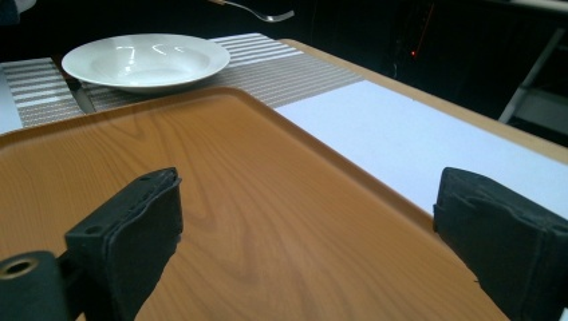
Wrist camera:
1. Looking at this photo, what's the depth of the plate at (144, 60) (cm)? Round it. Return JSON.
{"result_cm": 44}
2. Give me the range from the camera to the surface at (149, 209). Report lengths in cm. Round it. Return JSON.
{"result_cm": 7}
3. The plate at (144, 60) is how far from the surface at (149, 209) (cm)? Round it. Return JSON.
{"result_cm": 44}
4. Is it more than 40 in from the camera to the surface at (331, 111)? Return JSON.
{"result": false}
